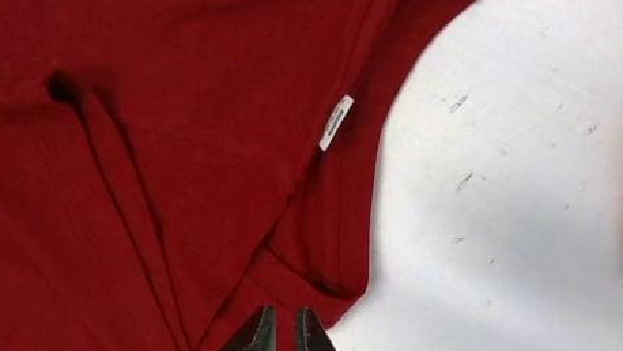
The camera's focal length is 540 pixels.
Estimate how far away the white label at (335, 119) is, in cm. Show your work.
True span ≈ 2.7 cm
Edges: (319, 148), (349, 96)
Span in pixels = √((349 - 319)² + (148 - 96)²) = 60 px
Depth = focal length · true span / span in pixels = 540 · 2.7 / 60 = 24.3 cm
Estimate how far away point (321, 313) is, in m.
0.276
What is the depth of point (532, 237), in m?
0.262
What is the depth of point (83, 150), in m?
0.262
